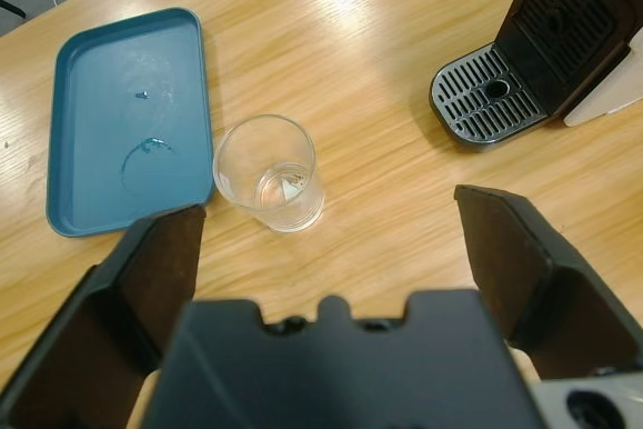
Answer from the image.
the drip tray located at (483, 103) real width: 7.5 centimeters
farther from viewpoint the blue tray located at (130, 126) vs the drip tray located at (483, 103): the blue tray
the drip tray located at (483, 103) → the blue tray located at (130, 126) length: 34.1 centimeters
